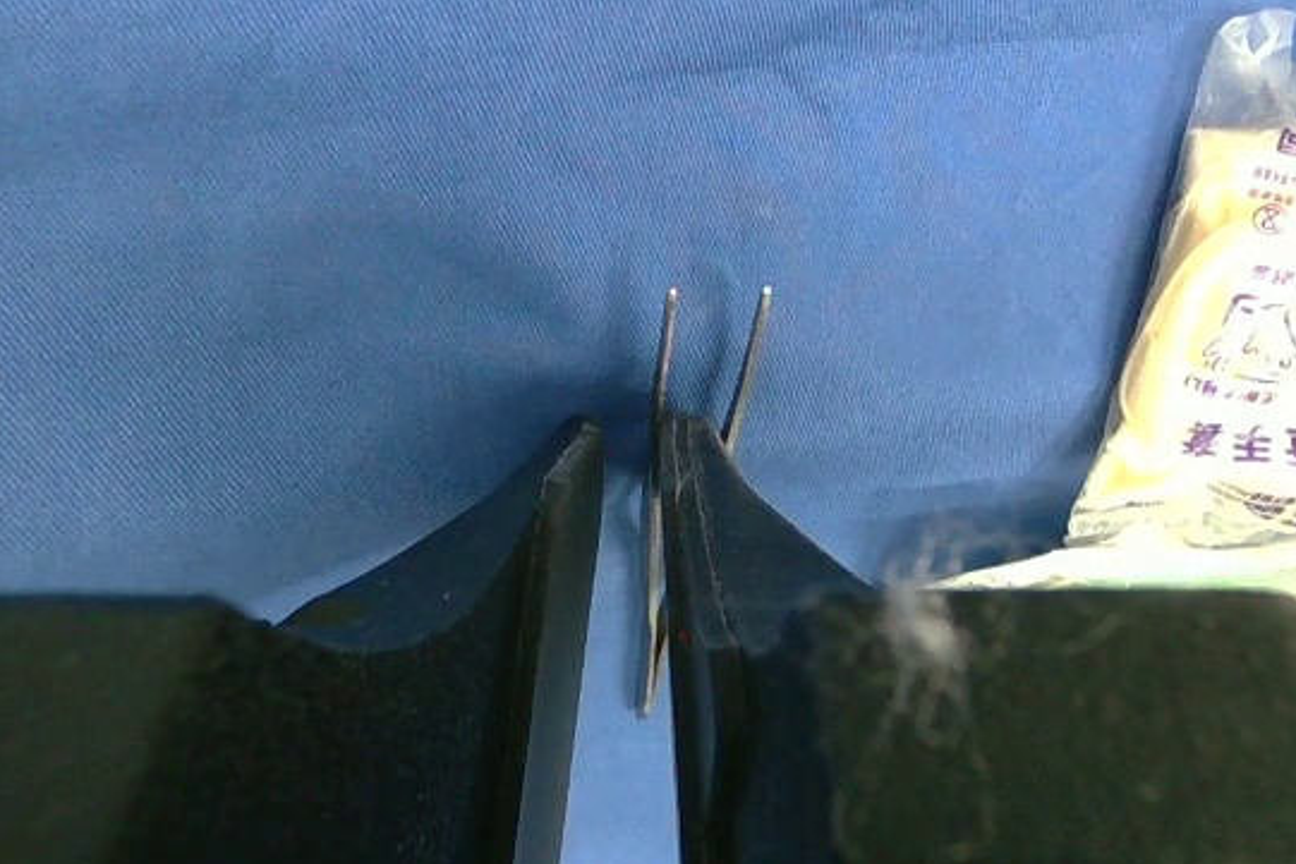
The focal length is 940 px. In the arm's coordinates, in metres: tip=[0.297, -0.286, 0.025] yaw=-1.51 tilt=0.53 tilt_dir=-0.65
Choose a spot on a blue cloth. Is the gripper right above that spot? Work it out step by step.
Blue cloth: pixel (343, 63)
Spot straight below the gripper: (627, 429)
Error right in the picture ≈ -0.034 m
Error up in the picture ≈ 0.060 m
Picture right, in the arm's axes = (cos(yaw), sin(yaw)) = (cos(-1.51), sin(-1.51)) = (0.061, -0.998)
Picture up, in the arm's axes = (-sin(yaw), cos(yaw)) = (0.998, 0.061)
Move = error right * picture right + error up * picture up = -0.034 * (0.061, -0.998) + 0.060 * (0.998, 0.061) = (0.058, 0.038) m
Goal = tip + move = (0.297, -0.286) + (0.058, 0.038) = (0.355, -0.248) m
Distance to move = sqrt(0.058^2 + 0.038^2) = 0.069 m
Lined up (within 0.02 m)? 0.069 >= 0.02, so no
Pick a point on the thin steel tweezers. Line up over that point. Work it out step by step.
Thin steel tweezers: pixel (765, 302)
Spot straight below the gripper: (627, 429)
Error right in the picture ≈ 0.022 m
Error up in the picture ≈ 0.019 m
Picture right, in the arm's axes = (cos(yaw), sin(yaw)) = (cos(-1.51), sin(-1.51)) = (0.061, -0.998)
Picture up, in the arm's axes = (-sin(yaw), cos(yaw)) = (0.998, 0.061)
Move = error right * picture right + error up * picture up = 0.022 * (0.061, -0.998) + 0.019 * (0.998, 0.061) = (0.020, -0.021) m
Goal = tip + move = (0.297, -0.286) + (0.020, -0.021) = (0.317, -0.307) m
Distance to move = sqrt(0.020^2 + (-0.021)^2) = 0.029 m
Lined up before the move (within 0.02 m)? 0.029 >= 0.02, so no
